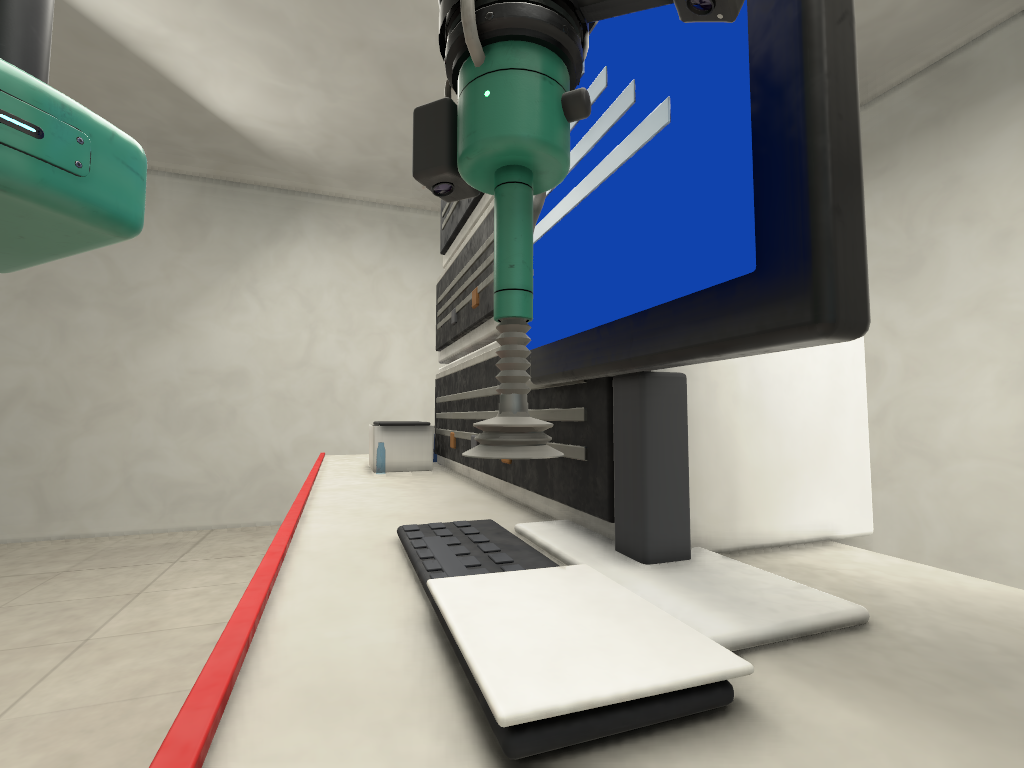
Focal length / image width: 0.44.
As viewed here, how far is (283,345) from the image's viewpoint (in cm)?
445.9

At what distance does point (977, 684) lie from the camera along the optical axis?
38.7cm

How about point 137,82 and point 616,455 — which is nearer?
point 616,455

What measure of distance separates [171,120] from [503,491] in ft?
13.098

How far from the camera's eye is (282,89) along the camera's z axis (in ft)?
10.383

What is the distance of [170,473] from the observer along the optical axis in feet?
13.437

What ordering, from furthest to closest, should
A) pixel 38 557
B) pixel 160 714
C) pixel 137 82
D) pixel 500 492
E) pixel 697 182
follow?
pixel 38 557 > pixel 137 82 > pixel 160 714 > pixel 500 492 > pixel 697 182

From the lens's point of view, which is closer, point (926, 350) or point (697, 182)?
point (697, 182)

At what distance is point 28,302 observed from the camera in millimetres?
3846

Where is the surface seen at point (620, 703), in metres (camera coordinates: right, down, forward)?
(0.073, 0.216, 0.323)

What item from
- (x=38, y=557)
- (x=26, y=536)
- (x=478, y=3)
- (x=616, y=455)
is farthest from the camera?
(x=26, y=536)

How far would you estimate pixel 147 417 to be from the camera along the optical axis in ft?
13.339

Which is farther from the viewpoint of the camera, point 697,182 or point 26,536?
point 26,536

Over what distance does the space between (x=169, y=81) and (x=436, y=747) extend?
4.153m

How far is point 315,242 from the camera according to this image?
4613 millimetres

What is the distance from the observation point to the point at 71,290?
12.944ft

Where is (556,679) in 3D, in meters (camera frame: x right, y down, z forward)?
(0.031, 0.203, 0.328)

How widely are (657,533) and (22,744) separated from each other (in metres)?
2.048

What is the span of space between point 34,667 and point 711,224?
2.814 m

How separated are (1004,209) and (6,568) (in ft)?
20.840

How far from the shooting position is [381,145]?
12.524 ft

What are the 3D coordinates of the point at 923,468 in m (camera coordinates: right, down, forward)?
(2.520, 0.517, 2.922)

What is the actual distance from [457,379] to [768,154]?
138.2 centimetres
